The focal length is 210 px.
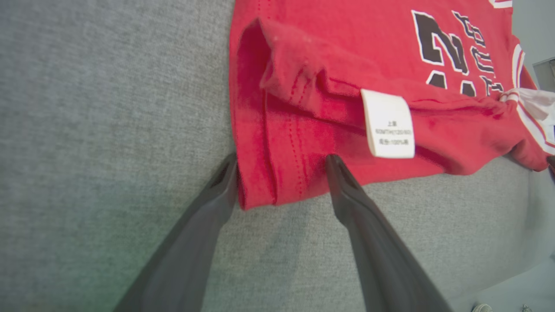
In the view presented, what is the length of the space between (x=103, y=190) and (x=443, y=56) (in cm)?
23.7

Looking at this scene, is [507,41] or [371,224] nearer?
[371,224]

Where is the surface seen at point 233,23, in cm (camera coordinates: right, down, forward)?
(-2.0, -5.7, 9.4)

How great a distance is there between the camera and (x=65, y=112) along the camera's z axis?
70 millimetres

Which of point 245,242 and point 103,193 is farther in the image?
point 245,242

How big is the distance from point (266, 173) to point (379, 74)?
3.36 inches

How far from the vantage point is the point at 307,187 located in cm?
10.3

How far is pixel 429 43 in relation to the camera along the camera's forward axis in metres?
0.16

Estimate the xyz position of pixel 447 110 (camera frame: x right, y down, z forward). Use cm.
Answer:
(11.7, -2.6, 14.3)

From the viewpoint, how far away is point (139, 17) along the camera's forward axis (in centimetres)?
8.0

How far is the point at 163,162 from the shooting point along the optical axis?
0.269 feet

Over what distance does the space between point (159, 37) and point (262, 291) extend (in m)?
0.12

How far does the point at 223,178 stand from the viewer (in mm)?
86

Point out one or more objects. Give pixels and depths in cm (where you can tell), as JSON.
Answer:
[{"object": "jersey", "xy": [329, 56]}, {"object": "care label", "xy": [386, 123], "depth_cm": 9.5}]

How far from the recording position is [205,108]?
8.9 centimetres

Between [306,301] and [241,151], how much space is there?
92mm

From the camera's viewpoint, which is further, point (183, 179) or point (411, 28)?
point (411, 28)

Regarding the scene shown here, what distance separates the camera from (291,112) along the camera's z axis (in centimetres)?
10.2
